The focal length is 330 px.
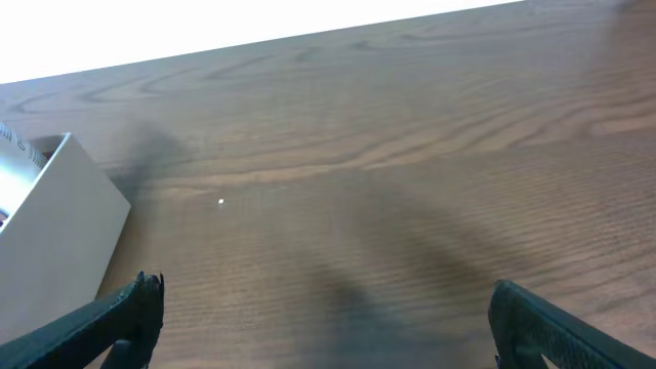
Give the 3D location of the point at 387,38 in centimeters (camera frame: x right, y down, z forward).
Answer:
(9.7, -22.3, 51.1)

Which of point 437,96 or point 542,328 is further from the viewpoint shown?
point 437,96

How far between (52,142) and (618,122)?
0.503 meters

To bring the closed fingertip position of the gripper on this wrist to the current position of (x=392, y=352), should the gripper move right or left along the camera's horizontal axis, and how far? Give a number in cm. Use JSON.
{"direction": "right", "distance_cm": 4.2}

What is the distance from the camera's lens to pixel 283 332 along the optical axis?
0.222 metres

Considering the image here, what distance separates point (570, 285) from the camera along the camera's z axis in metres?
0.220

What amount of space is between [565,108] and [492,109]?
0.235ft

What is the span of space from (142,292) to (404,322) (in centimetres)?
17.6

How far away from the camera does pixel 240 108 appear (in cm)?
42.4

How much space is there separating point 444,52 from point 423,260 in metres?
0.333

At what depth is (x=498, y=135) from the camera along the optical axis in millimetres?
328

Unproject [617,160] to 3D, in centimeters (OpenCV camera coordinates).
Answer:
(25.7, -2.0, 28.9)

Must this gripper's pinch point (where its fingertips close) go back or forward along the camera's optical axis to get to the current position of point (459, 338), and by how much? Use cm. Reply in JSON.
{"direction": "forward", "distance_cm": 11.1}

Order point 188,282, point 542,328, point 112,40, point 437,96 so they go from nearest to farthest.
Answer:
1. point 542,328
2. point 188,282
3. point 437,96
4. point 112,40

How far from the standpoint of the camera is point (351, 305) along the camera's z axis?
229 millimetres

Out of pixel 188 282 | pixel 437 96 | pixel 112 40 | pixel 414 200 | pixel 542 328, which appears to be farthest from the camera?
pixel 112 40

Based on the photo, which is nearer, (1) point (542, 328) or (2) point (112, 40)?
(1) point (542, 328)

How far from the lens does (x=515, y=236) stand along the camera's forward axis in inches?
9.86

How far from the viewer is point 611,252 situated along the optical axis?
23.1 cm

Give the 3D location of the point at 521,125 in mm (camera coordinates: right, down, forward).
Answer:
(199, -58, 335)

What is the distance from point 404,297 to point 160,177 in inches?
10.66

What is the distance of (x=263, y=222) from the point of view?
0.290m

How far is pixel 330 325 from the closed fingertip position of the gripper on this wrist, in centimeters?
14.1

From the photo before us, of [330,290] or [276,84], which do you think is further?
[276,84]

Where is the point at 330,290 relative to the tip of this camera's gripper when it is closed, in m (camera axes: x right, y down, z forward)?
(0.004, 0.042, 0.144)

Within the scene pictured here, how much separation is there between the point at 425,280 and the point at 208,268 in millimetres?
167

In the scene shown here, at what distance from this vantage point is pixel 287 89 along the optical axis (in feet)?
1.445
